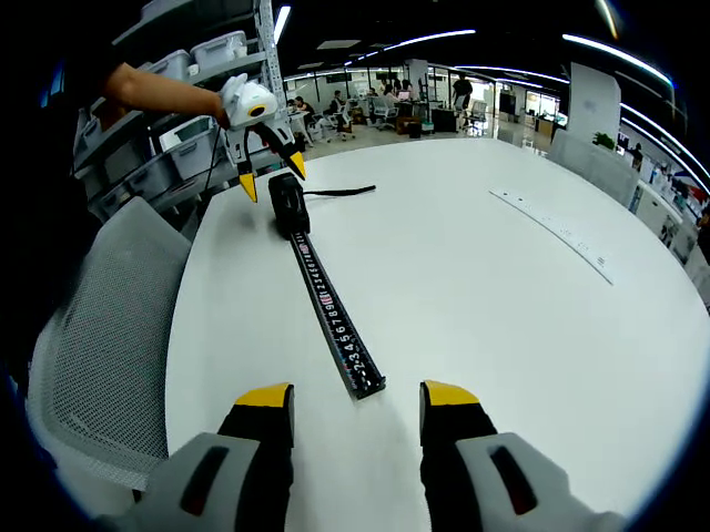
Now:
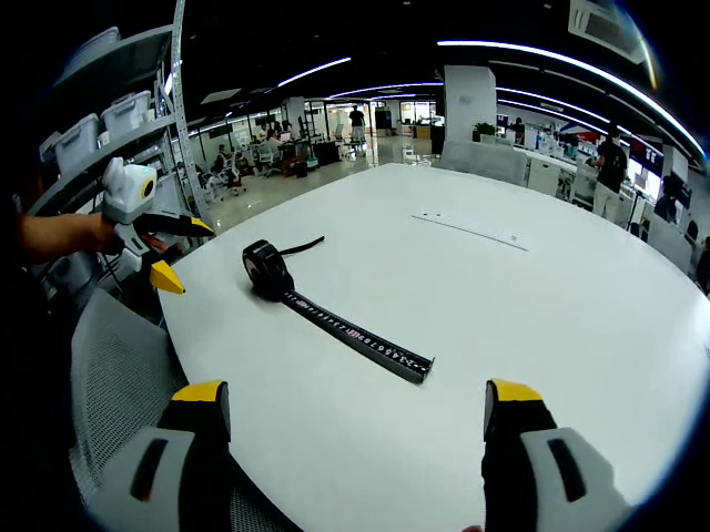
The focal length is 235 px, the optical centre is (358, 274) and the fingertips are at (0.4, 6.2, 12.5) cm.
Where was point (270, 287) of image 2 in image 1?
[283, 223]
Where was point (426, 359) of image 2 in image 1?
[378, 372]
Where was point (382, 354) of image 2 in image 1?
[335, 338]
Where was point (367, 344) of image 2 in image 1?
[330, 317]
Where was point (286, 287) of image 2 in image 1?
[300, 227]
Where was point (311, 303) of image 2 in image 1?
[312, 250]
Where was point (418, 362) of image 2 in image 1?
[368, 371]
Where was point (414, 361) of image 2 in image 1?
[364, 367]
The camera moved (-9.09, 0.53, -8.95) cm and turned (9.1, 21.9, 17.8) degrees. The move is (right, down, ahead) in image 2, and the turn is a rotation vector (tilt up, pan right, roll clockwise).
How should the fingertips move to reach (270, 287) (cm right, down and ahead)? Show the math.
Same point in image 1: (283, 223)
Lens distortion: small
Without the rotation = (283, 223) rotated by (-9.1, -21.9, -17.8) degrees = (157, 300)
Shift in x = 157 − 270 = -113 px
Pixels from centre = 157 − 358 = -201 px
Depth = (focal length × move right − pixels from centre × move ahead) / shift = (235 × (-9.09) − (-201) × (-8.95)) / (-113) = (-2136.15 − 1798.95) / (-113) = -3935.1 / (-113) = 34.8 cm
Right of the camera ≈ -13.9 cm
Down from the camera ≈ 2.1 cm
Offset = (right, down, depth) − fingertips = (-13.9, 2.1, 34.8) − (0.4, 6.2, 12.5) = (-14.3, -4.1, 22.3) cm
Between the fingers? no
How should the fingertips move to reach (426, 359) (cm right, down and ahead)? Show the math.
Same point in image 1: (378, 372)
Lens distortion: small
Without the rotation = (378, 372) rotated by (-9.1, -21.9, -17.8) degrees = (324, 424)
Shift in x = 324 − 426 = -102 px
Pixels from centre = 324 − 358 = -34 px
Depth = (focal length × move right − pixels from centre × move ahead) / shift = (235 × (-9.09) − (-34) × (-8.95)) / (-102) = (-2136.15 − 304.3) / (-102) = -2440.45 / (-102) = 23.9 cm
Right of the camera ≈ 7.4 cm
Down from the camera ≈ 9.3 cm
Offset = (right, down, depth) − fingertips = (7.4, 9.3, 23.9) − (0.4, 6.2, 12.5) = (7.0, 3.1, 11.4) cm
Between the fingers? no
